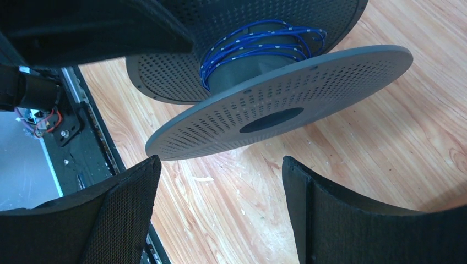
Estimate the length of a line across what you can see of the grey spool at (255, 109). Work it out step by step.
Real size ≈ 15.2 cm
Edges: (146, 150), (410, 53)
Size in the image = √((410 − 146)² + (150 − 53)²) = 281 px
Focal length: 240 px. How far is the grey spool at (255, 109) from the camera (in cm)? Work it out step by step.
Depth = focal length × real size / size in the image = 240 × 15.2 / 281 = 13.0 cm
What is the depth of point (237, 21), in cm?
14.3
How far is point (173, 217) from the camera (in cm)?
34.1
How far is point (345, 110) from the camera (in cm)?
26.6
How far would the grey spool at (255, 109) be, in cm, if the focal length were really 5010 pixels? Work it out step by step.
Depth = focal length × real size / size in the image = 5010 × 15.2 / 281 = 271.0 cm
